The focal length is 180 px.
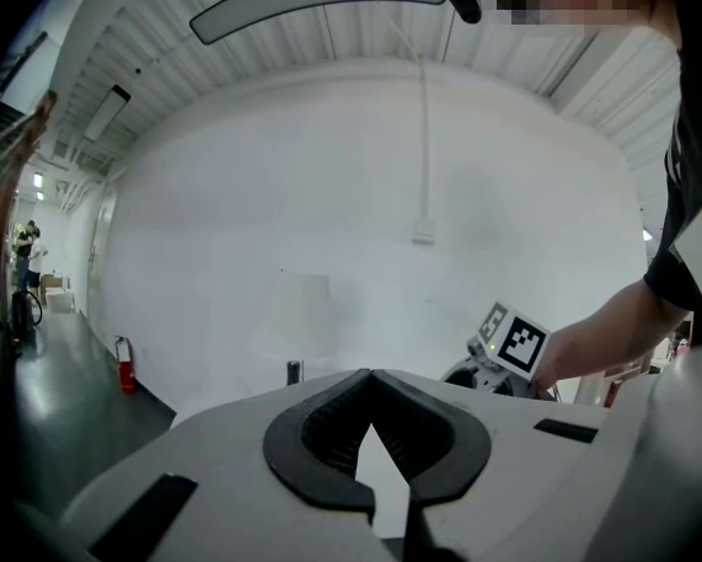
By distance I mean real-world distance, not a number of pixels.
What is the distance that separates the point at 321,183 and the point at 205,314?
844 millimetres

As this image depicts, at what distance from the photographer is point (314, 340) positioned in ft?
1.206

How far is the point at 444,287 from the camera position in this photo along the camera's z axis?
2.125 feet

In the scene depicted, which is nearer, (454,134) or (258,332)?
(258,332)

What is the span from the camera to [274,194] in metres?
0.778

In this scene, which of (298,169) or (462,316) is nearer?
(462,316)

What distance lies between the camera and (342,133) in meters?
0.740

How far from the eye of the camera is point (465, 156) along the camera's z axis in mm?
646

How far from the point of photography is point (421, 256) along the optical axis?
66.7 cm

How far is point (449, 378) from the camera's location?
0.265 meters

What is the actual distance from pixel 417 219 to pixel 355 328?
47.2cm

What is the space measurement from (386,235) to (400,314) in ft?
0.997

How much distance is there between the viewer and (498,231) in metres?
0.616

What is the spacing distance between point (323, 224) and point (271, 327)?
0.503 meters

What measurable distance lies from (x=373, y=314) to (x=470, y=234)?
1.630 ft

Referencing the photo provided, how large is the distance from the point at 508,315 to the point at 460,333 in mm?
543

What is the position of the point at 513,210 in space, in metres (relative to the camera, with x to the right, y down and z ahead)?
(0.693, -0.304, 0.604)

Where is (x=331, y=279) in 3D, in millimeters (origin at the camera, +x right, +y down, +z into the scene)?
(-76, -5, 719)

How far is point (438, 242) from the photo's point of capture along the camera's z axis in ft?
2.157

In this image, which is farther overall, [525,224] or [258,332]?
[525,224]

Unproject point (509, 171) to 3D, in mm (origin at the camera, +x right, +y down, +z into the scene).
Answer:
(722, -509, 608)

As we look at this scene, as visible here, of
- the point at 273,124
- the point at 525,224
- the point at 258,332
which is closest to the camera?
the point at 258,332

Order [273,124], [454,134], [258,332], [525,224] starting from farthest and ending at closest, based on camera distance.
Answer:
1. [273,124]
2. [454,134]
3. [525,224]
4. [258,332]
